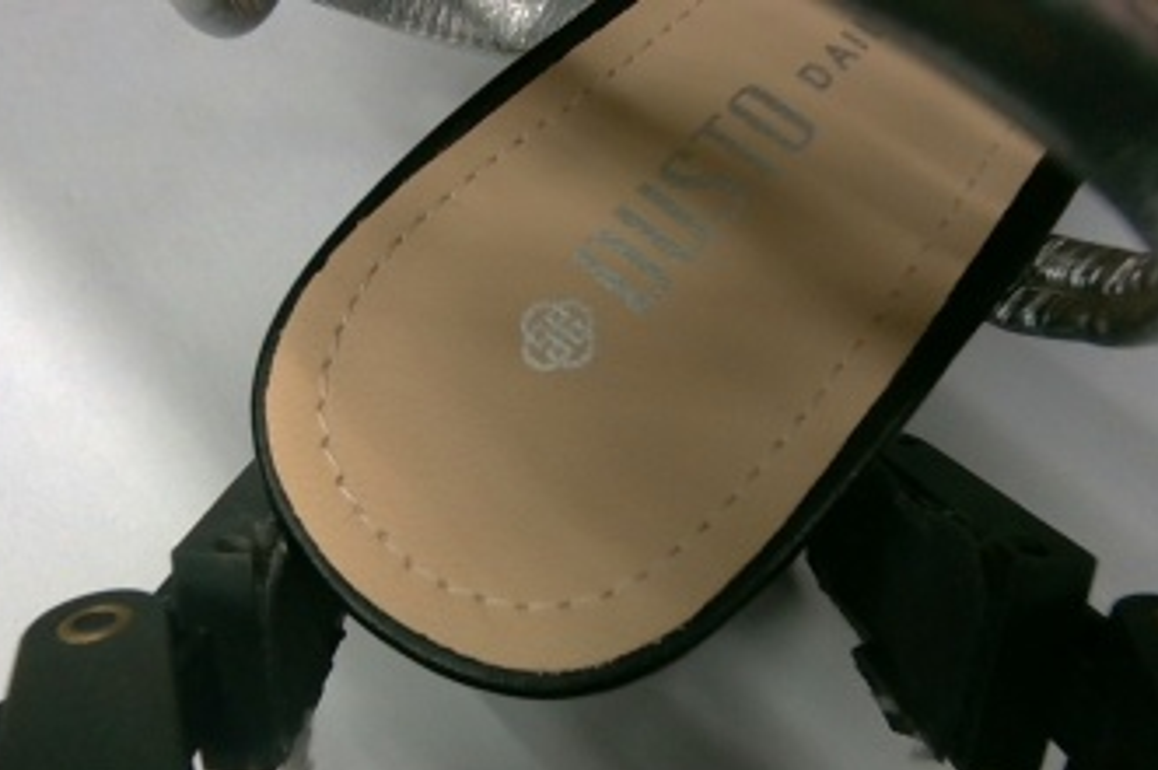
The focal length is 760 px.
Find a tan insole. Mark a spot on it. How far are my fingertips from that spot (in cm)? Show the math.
Where the fingertips would meet: pixel (579, 478), depth ≈ 11.2 cm
Tan insole: pixel (606, 327), depth ≈ 7.4 cm
Forward = object depth − fingertip depth = 7.4 − 11.2 = -3.8 cm
Right of the fingertips ≈ 0.0 cm
Down from the fingertips ≈ -1.7 cm
Straight-line distance = √(forward² + right² + down²) = √((-3.8)² + 0.0² + (-1.7)²) = 4.2 cm
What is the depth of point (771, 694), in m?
0.11
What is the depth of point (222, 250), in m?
0.13
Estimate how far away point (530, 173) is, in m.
0.08
